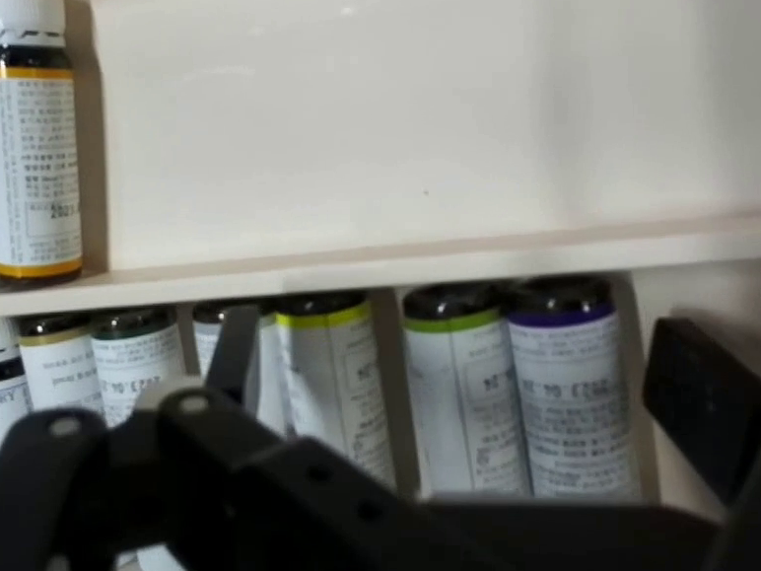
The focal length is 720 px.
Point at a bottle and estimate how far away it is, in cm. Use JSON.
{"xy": [27, 69], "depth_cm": 19.7}
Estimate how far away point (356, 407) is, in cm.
18.4
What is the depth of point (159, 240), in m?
0.21
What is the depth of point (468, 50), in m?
0.18
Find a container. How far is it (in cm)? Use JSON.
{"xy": [561, 311], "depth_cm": 15.9}
